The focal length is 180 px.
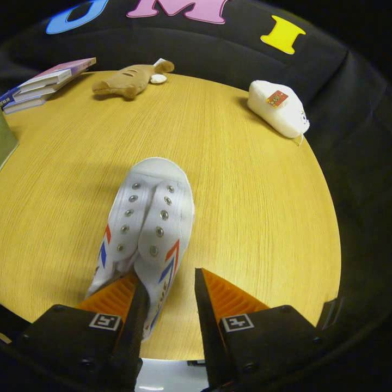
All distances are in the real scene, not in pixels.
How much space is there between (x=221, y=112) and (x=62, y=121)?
34.6 centimetres

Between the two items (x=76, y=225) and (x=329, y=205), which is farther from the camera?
(x=329, y=205)

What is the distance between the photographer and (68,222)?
0.168 metres

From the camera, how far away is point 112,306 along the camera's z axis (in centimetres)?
7.9

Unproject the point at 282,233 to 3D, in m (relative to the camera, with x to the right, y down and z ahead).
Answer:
(0.126, 0.061, 0.232)

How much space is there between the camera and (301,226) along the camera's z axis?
0.249m

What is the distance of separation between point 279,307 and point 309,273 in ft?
0.652

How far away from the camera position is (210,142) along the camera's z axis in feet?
0.975

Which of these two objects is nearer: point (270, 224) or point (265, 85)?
point (270, 224)

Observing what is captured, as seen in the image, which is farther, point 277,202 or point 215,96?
point 215,96

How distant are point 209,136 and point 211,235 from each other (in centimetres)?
20.1

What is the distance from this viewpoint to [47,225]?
0.158 meters

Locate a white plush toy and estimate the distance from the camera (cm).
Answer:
[280,108], 32.2 cm

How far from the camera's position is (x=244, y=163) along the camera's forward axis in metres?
0.288

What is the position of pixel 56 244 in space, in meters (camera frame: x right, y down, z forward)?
(-0.157, 0.063, 0.150)

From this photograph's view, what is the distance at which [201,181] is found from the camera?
246 mm

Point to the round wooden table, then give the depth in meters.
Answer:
(249, 229), 0.223 meters

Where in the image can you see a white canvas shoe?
(146,229)

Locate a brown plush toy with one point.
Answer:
(130, 80)

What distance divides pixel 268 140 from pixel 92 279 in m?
0.415

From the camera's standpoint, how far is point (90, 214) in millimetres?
181
